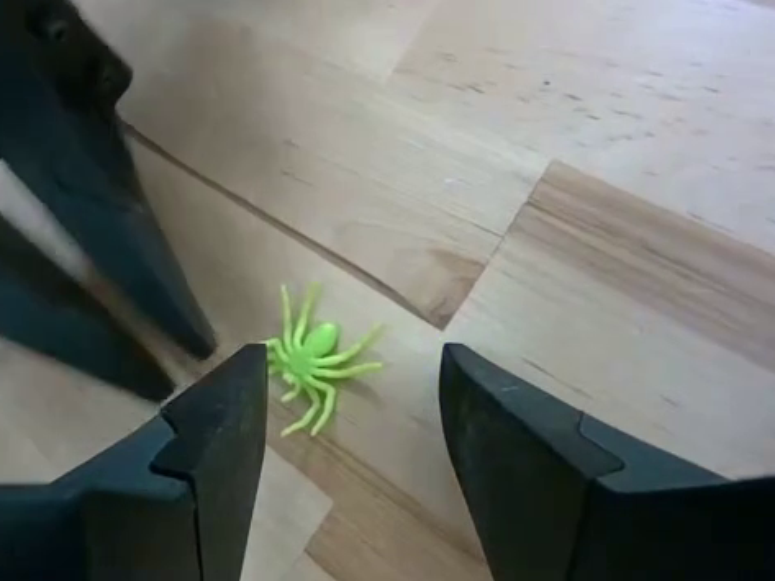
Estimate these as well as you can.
**Question:** How far away from the viewer does the lime-green spider trinket at (315, 362) sit in millimetres? A rough figure will do. Format: JSON
**Answer:** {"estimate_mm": 124}

**Question:** Which way is the lime-green spider trinket at (315, 362), left or right of the gripper jaws? Format: JSON
**Answer:** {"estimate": "left"}

